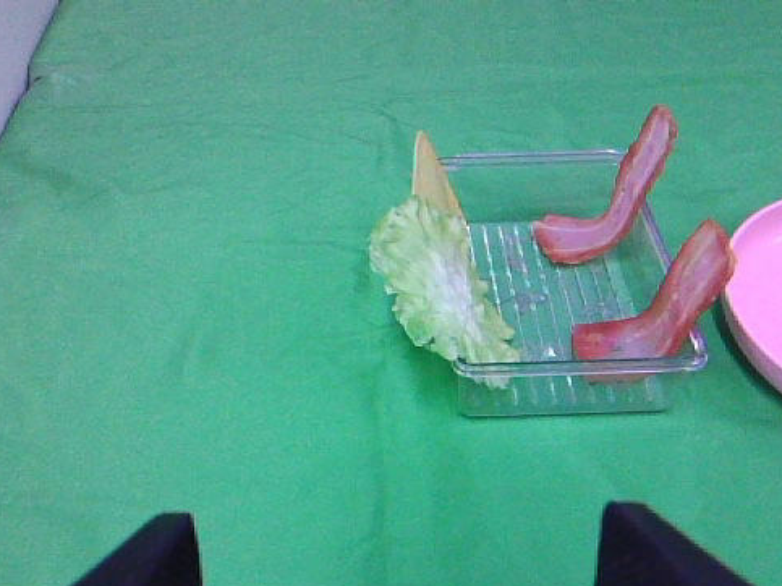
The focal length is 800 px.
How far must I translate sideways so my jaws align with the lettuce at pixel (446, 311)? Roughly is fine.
Right: 33 millimeters
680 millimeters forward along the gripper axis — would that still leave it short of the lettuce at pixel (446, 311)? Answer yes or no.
No
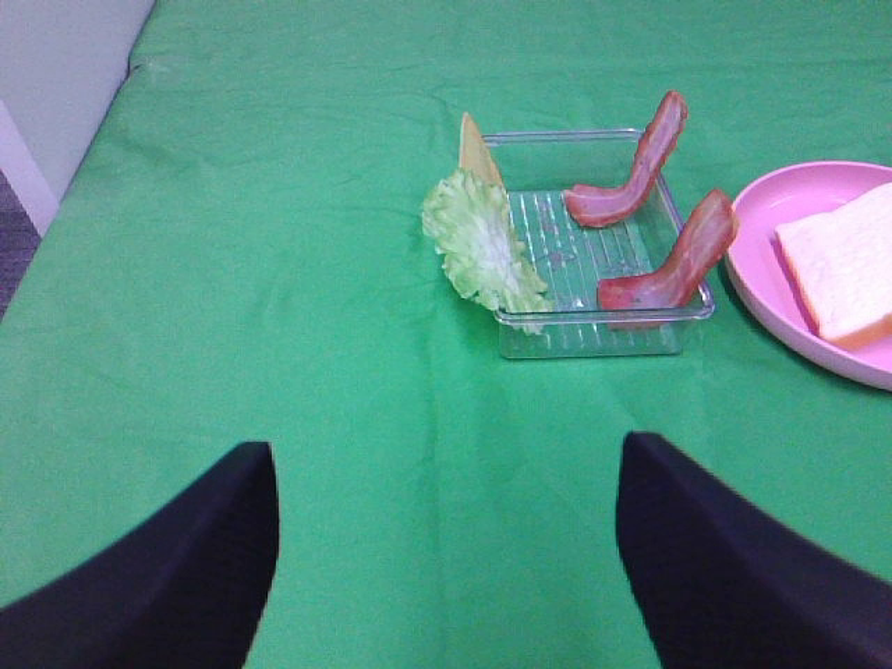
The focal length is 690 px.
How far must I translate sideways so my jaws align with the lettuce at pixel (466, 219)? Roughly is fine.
Right: 20 millimeters
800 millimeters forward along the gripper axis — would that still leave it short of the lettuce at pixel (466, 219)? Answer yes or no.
No
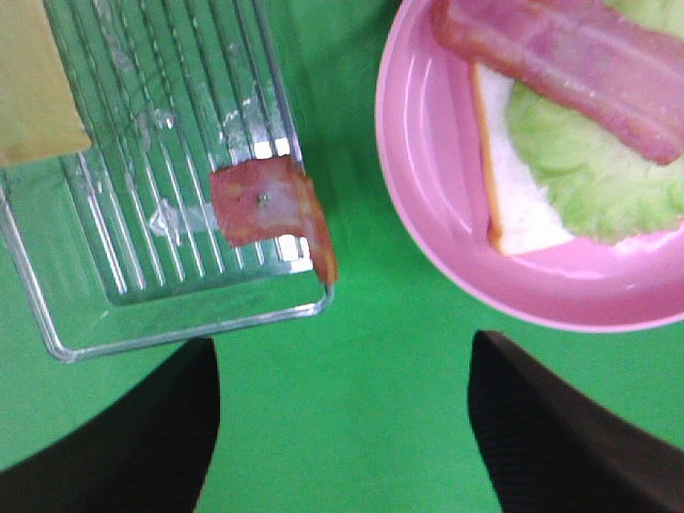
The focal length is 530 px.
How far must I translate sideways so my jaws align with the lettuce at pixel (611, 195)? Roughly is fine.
Right: 125 millimeters
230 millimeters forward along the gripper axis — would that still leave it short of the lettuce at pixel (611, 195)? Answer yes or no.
No
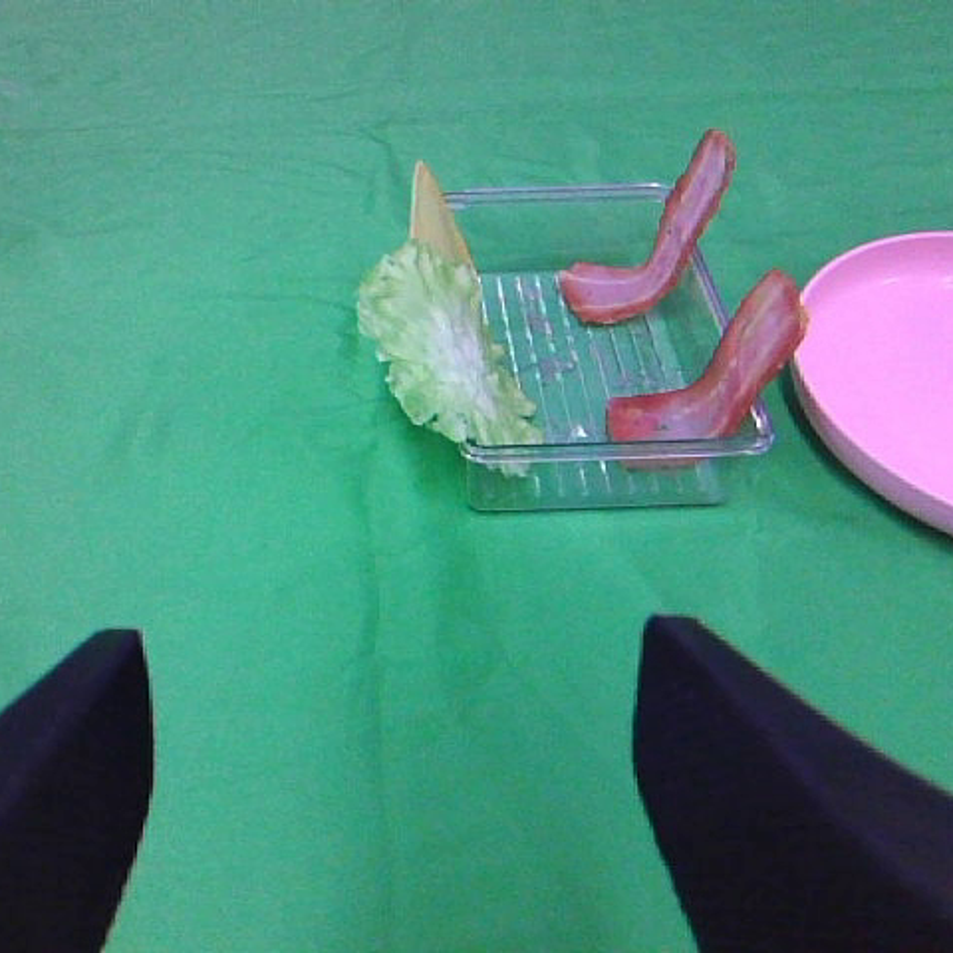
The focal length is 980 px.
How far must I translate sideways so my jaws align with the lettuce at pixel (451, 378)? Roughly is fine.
Right: 33 millimeters
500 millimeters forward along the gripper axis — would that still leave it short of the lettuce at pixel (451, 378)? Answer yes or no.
No
